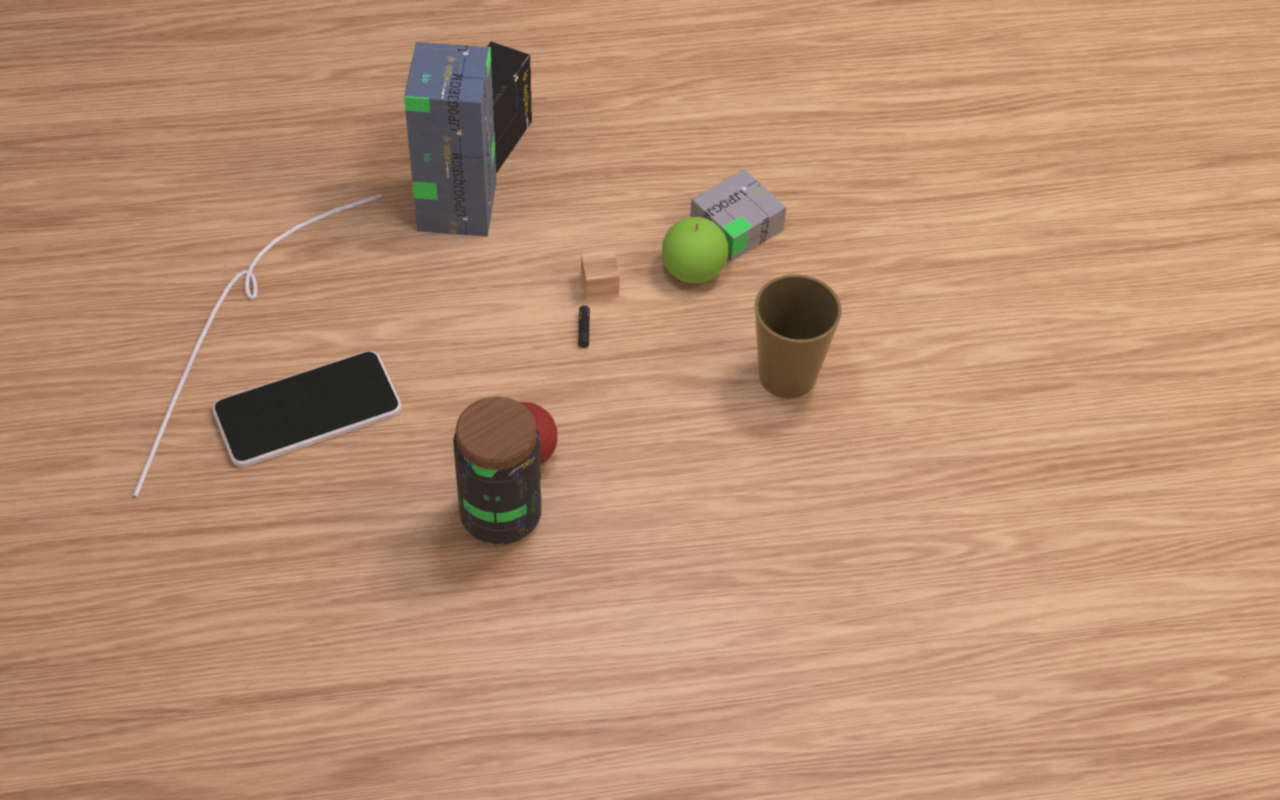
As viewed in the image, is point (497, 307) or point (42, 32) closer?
point (497, 307)

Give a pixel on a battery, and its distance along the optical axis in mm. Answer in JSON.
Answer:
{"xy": [584, 326], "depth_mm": 1774}

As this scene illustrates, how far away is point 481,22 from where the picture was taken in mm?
2028

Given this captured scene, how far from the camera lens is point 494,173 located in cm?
186.4

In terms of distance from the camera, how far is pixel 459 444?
5.074 ft

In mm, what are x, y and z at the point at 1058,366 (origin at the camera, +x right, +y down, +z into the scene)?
(396, -32, 1776)

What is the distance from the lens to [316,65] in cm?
198.2

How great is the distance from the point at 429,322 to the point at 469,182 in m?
0.139

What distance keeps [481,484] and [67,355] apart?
457 millimetres

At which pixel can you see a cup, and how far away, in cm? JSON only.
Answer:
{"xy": [797, 319], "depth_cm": 173.9}

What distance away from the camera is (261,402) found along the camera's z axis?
1.714m

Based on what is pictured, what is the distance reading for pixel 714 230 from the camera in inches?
70.48

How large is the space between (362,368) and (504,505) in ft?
0.792

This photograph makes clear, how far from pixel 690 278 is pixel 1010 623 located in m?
0.448

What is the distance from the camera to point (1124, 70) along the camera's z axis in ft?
6.608

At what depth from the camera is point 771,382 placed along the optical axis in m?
1.731

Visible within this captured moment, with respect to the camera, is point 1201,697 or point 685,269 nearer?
point 1201,697

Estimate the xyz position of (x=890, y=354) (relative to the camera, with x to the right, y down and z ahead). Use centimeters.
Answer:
(23.7, -4.3, 177.9)

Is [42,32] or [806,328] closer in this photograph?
[806,328]
